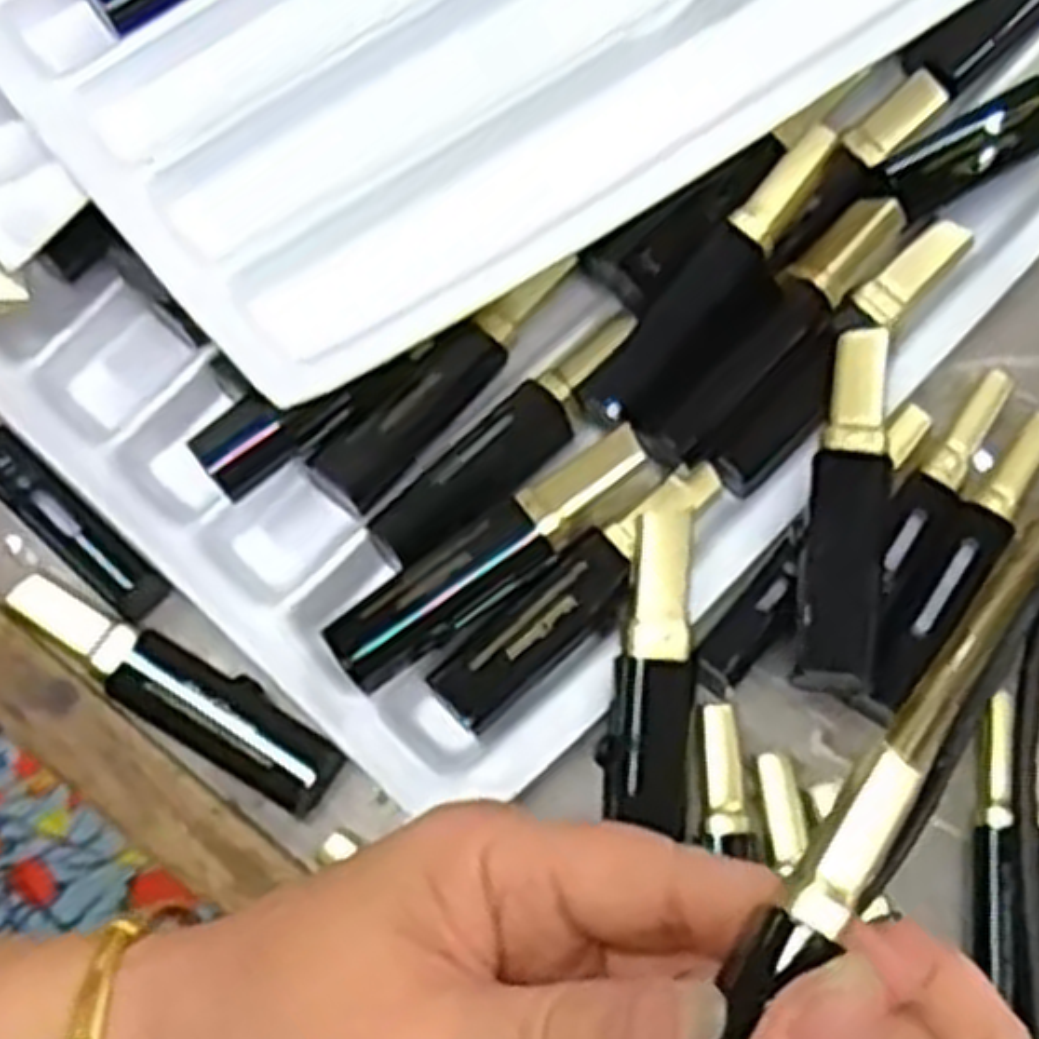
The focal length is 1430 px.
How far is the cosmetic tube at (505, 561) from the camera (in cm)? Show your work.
Opposite edges: (342, 667), (641, 448)
Physical span ≈ 8.4 cm
Apparent span = √((641 - 342)² + (667 - 448)²) = 371 px
Depth = focal length × physical span / apparent span = 1430 × 8.4 / 371 = 32.4 cm
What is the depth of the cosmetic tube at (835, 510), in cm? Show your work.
Opposite edges: (866, 325), (828, 692)
Physical span ≈ 8.4 cm
Apparent span = √((866 - 828)² + (692 - 325)²) = 369 px
Depth = focal length × physical span / apparent span = 1430 × 8.4 / 369 = 32.6 cm
